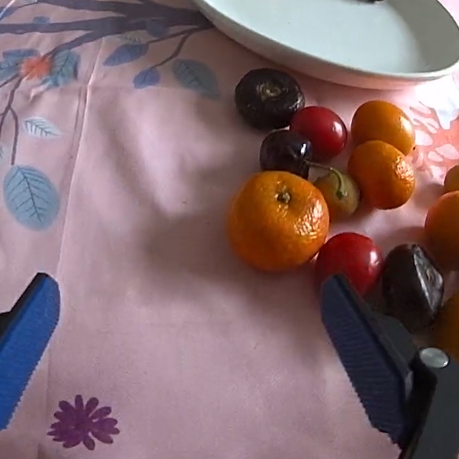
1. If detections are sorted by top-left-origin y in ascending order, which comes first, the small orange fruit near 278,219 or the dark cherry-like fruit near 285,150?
the dark cherry-like fruit
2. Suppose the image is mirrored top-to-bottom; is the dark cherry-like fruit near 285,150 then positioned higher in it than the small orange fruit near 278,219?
no
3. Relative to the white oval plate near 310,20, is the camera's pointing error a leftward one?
yes
